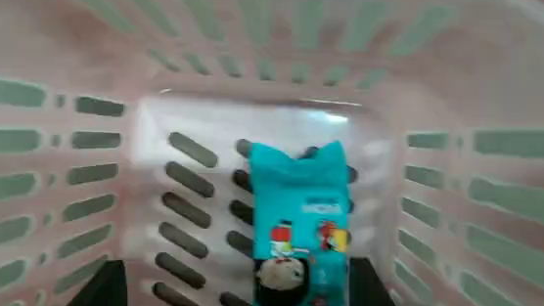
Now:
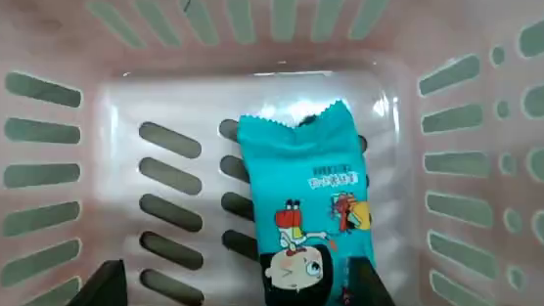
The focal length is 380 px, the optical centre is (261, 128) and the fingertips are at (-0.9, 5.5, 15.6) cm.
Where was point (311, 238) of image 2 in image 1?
[296, 252]
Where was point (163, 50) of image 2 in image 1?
[197, 76]
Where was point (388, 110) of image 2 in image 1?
[381, 149]
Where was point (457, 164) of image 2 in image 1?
[421, 213]
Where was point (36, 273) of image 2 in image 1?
[80, 249]
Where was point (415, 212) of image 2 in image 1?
[387, 240]
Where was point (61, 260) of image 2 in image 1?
[98, 240]
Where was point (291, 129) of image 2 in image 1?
[293, 161]
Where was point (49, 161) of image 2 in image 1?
[97, 163]
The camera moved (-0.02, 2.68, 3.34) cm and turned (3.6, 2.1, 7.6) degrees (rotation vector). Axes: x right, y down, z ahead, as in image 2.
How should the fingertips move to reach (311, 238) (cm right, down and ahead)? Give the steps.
Same point in image 1: (296, 252)
Lens distortion: small
With the camera's turn undone = (296, 252) rotated by (-3.6, -2.1, -7.6) degrees = (301, 273)
Shift in y = 273 - 238 = 35 px
Pixels from centre = 273 - 128 = 145 px
Depth = (focal length * move down - pixels from centre * move ahead) / shift = (380 * 2.68 - 145 * 3.34) / 35 = (1018.4 - 484.3) / 35 = 534.1 / 35 = 15.3 cm
Right of the camera = (x - centre x) * depth / focal length = (311 - 261) * 15.3 / 380 = 2.0 cm
Down from the camera = (y - centre y) * depth / focal length = (238 - 128) * 15.3 / 380 = 4.4 cm
From the fingertips = (right, down, depth) - fingertips = (2.0, 4.4, 15.3) - (-0.9, 5.5, 15.6) = (2.9, -1.1, -0.3) cm
Would closing now pinch that exact spot? maybe
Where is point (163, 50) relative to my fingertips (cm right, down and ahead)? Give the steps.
Same point in image 1: (197, 76)
Lens distortion: small
With the camera's turn undone = (197, 76) rotated by (-3.6, -2.1, -7.6) degrees = (178, 110)
Shift in y = 110 - 50 = 60 px
Pixels from centre = 110 - 128 = -18 px
Depth = (focal length * move down - pixels from centre * move ahead) / shift = (380 * 2.68 - (-18) * 3.34) / 60 = (1018.4 - (-60.12)) / 60 = 1078.52 / 60 = 18.0 cm
Right of the camera = (x - centre x) * depth / focal length = (163 - 261) * 18.0 / 380 = -4.6 cm
Down from the camera = (y - centre y) * depth / focal length = (50 - 128) * 18.0 / 380 = -3.7 cm
From the fingertips = (right, down, depth) - fingertips = (-4.6, -3.7, 18.0) - (-0.9, 5.5, 15.6) = (-3.7, -9.2, 2.4) cm
Would closing now pinch that exact spot? no
